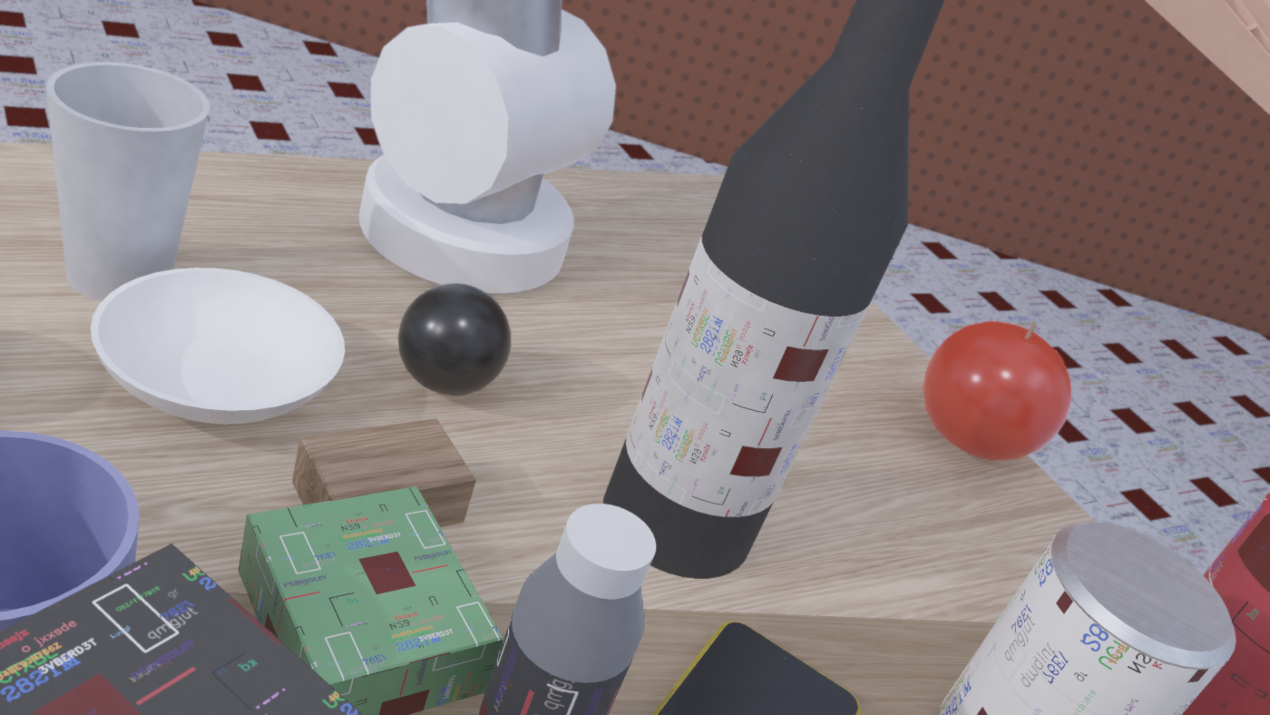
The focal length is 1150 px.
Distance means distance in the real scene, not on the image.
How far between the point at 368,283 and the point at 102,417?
18.2cm

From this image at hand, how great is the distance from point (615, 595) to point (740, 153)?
0.613ft

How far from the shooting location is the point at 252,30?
2.56 m

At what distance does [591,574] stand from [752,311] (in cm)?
14.2

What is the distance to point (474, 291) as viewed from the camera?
57.3 centimetres

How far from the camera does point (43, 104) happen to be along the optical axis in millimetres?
2038

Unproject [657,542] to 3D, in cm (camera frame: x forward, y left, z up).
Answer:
(52.6, -1.0, -8.4)

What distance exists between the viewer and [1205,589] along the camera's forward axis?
17.75 inches

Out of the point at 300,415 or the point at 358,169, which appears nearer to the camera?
the point at 300,415

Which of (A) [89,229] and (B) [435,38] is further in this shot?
(B) [435,38]

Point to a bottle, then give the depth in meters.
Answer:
[576, 620], 0.369 meters

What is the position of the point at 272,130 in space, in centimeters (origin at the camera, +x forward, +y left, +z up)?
(221.3, 69.5, 43.6)

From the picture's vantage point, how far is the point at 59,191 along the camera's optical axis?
1.788 feet

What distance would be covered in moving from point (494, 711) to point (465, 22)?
376mm

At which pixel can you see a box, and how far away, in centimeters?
[371, 601], 42.4 centimeters

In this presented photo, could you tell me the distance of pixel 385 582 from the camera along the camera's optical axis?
43.3 centimetres

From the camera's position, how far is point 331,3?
8.477ft

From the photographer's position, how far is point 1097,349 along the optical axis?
2510 mm

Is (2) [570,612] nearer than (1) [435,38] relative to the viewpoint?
Yes
